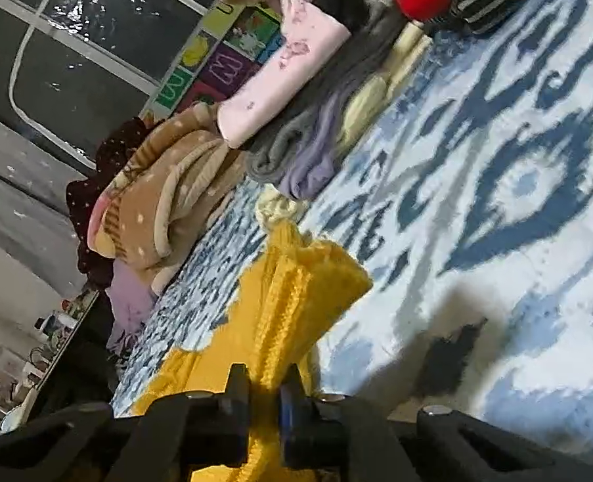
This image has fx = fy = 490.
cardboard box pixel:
not found
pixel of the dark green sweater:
dark green sweater not visible
estimated depth of the spot at (347, 204):
40.4cm
